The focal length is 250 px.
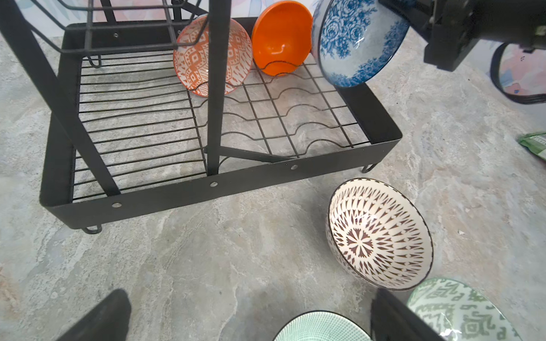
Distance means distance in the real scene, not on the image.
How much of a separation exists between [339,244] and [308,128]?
0.596 feet

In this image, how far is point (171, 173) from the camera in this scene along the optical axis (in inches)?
12.55

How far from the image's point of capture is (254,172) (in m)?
0.273

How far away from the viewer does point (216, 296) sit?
0.264 m

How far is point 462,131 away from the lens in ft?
1.603

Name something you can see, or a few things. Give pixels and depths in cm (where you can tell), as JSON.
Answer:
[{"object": "orange bowl", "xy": [279, 37], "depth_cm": 42.8}, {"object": "patterned bowl", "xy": [195, 64], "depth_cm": 37.9}, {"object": "blue bowl", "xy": [354, 24], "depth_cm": 29.7}, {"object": "rack", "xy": [246, 169]}]

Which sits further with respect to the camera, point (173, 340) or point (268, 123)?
point (268, 123)

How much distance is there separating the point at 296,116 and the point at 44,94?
0.341m

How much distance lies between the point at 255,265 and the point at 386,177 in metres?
0.238

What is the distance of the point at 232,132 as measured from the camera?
0.370 m

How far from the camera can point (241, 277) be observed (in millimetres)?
279

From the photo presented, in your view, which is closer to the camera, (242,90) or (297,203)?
(297,203)

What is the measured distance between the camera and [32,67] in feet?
0.374

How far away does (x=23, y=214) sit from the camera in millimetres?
256

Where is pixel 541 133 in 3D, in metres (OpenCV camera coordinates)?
(0.501, -0.068, 0.514)

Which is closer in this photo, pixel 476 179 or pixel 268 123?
pixel 268 123

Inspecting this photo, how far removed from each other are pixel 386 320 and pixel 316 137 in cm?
33.2

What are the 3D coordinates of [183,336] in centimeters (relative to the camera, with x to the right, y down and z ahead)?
(-8.7, 15.0, 24.1)
